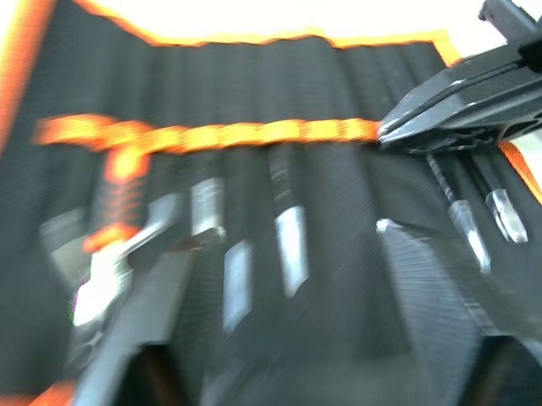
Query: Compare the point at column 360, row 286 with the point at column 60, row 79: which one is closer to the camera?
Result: the point at column 360, row 286
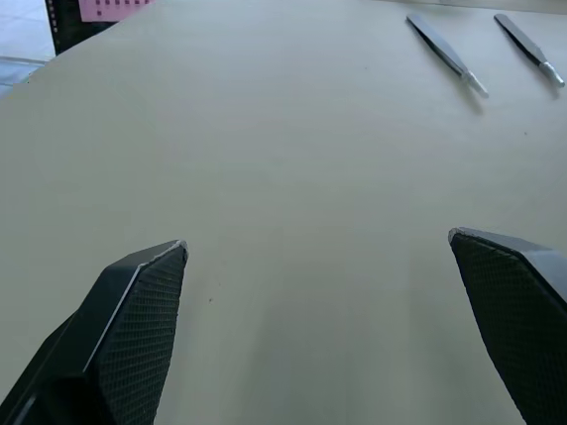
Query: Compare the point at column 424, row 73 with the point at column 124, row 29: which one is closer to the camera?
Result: the point at column 424, row 73
